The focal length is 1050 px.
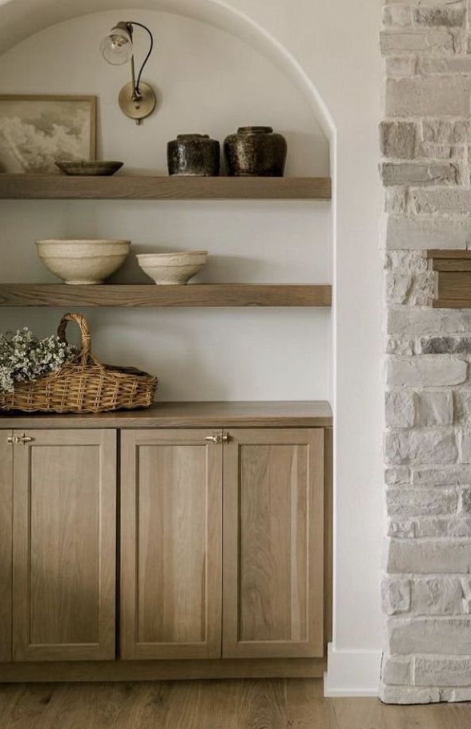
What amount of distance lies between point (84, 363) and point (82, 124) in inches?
36.5

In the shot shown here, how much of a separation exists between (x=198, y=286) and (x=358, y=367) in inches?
24.6

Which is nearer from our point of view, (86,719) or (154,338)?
(86,719)

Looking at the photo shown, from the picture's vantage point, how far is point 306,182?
367 centimetres

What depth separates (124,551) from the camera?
356cm

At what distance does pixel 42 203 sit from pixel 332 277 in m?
1.14

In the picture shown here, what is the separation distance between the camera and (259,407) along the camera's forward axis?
3844mm

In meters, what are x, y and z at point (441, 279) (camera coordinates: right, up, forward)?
(0.66, 0.27, 3.38)

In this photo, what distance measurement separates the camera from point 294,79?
3766 mm

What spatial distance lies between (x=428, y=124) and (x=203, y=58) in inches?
37.6

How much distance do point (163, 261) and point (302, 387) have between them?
76 centimetres

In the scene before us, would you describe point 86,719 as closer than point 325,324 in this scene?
Yes

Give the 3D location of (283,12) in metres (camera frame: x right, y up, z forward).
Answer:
(0.16, 1.15, 3.48)

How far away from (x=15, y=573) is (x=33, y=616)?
159mm

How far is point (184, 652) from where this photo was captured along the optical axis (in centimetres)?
359

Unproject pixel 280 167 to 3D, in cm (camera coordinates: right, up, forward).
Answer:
(16, 70, 375)

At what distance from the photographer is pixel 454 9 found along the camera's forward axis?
3.42 meters

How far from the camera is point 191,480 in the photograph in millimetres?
3561

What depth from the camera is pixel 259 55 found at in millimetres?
3912

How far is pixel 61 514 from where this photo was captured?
3541 mm
